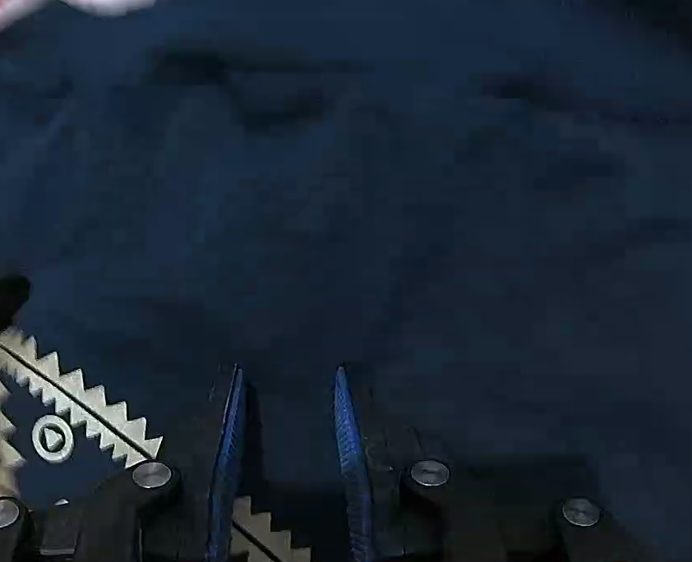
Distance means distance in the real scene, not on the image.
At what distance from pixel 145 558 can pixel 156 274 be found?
3.31 inches

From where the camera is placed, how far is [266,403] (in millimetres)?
113

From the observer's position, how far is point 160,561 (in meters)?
0.062

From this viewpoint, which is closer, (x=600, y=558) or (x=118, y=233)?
(x=600, y=558)

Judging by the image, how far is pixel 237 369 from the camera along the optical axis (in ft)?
0.351

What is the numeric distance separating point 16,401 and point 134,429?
0.132 ft

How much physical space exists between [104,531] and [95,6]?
15.77 inches

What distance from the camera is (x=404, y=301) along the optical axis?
12.1cm

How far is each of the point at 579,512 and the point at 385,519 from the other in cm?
3.1

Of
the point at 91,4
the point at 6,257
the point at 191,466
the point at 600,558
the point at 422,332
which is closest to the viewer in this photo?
the point at 600,558

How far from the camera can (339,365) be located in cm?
11.4

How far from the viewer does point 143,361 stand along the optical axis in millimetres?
120

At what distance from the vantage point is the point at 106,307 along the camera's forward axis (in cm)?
12.7

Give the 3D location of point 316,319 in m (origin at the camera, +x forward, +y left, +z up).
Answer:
(0.120, 0.007, -0.009)

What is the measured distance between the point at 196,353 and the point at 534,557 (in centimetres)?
8.9

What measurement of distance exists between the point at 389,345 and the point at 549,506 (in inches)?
2.19

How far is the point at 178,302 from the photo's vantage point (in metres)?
0.125

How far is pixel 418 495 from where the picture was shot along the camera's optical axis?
0.073 metres

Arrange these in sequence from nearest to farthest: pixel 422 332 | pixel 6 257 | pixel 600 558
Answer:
pixel 600 558
pixel 422 332
pixel 6 257

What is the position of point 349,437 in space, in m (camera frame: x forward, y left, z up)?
(0.090, -0.001, -0.029)

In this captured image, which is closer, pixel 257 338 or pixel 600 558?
pixel 600 558

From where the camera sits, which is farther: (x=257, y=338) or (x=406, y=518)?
(x=257, y=338)

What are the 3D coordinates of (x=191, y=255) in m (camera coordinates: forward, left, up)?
(0.129, 0.041, 0.006)
